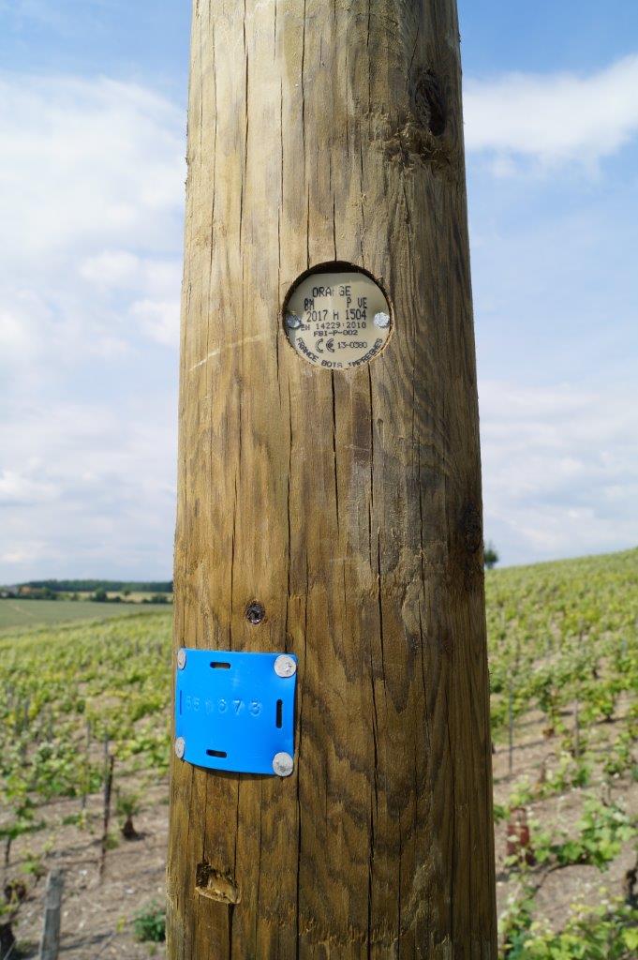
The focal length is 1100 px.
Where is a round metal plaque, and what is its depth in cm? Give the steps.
Pixel: (337, 319)
Opposite edges: (284, 313), (392, 323)
Span in pixels = √((392 − 284)² + (323 − 313)²) = 108 px
Physical span ≈ 6.3 cm
Depth = focal length × physical span ÷ span in pixels = 1100 × 6.3 ÷ 108 = 64.2 cm
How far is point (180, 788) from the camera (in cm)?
65.0
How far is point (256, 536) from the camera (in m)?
0.62
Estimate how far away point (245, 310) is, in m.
0.65
